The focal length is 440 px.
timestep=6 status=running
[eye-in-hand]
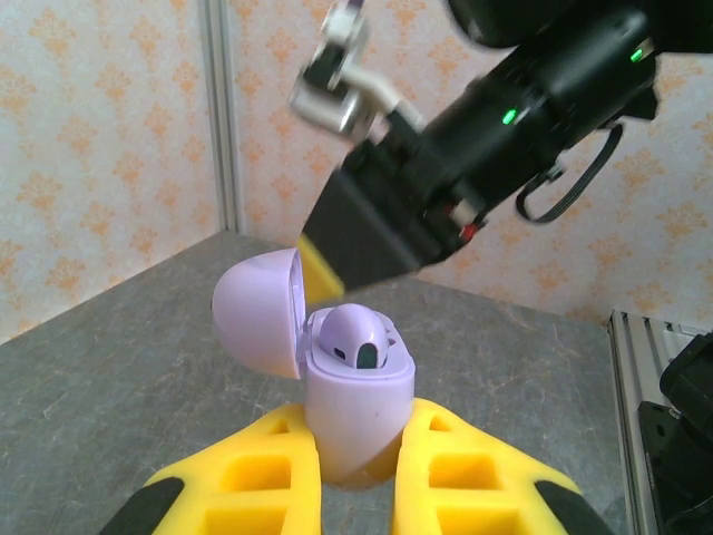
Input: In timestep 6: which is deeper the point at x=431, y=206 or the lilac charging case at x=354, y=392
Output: point at x=431, y=206
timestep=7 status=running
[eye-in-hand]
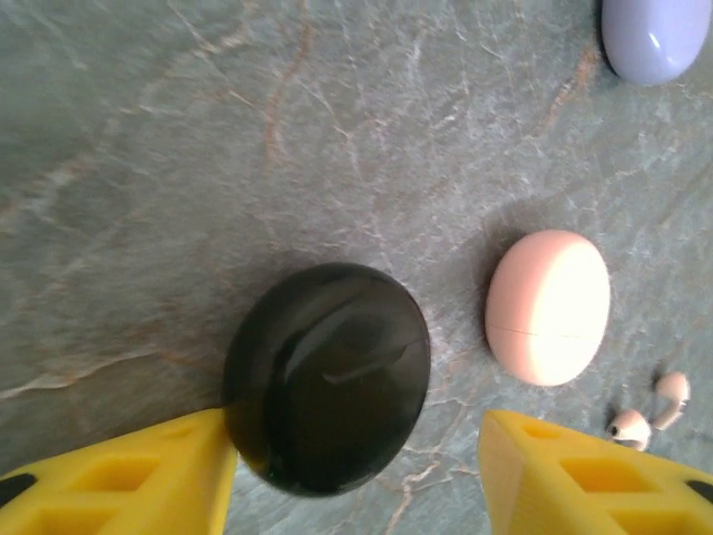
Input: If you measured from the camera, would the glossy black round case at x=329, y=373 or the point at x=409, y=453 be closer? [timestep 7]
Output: glossy black round case at x=329, y=373
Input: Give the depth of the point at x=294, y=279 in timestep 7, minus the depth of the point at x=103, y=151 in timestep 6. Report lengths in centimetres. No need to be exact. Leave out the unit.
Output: -56
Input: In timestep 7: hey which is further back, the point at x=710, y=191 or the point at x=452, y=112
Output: point at x=710, y=191
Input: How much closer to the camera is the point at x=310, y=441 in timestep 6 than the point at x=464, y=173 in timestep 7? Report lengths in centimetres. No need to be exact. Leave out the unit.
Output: 5
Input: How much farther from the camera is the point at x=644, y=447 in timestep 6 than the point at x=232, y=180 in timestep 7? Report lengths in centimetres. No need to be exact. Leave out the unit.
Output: 36
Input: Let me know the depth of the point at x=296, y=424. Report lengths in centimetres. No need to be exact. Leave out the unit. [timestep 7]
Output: 8
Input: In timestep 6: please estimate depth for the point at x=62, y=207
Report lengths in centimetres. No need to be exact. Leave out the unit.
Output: 60
